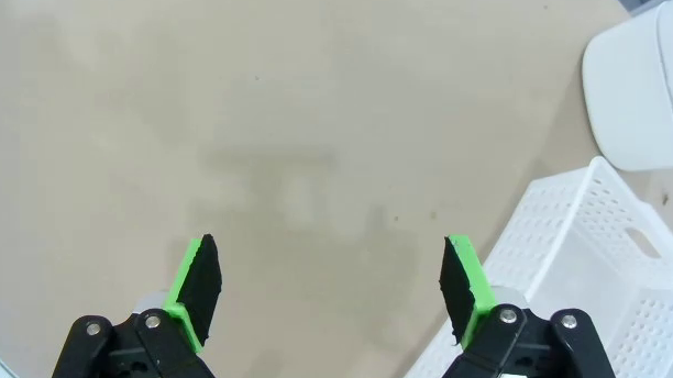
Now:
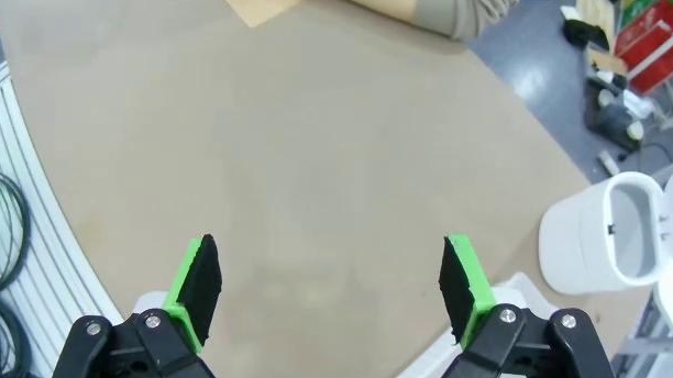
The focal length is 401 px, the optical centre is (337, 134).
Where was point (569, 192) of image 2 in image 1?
[605, 20]
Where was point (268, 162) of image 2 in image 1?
[117, 42]
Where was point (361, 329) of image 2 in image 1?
[339, 300]
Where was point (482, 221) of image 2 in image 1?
[502, 72]
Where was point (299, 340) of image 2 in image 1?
[240, 342]
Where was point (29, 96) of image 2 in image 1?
out of view
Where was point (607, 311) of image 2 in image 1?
out of view
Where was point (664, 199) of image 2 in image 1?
out of view
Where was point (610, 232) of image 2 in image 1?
out of view
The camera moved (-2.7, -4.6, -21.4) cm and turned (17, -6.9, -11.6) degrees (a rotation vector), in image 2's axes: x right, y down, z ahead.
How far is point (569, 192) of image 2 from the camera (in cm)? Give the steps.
In image 1: (605, 20)
Lens distortion: too large to triangulate
Depth by eye ≈ 51.3 cm
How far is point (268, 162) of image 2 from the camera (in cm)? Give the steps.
In image 1: (117, 42)
Lens distortion: too large to triangulate
Depth by eye ≈ 47.6 cm
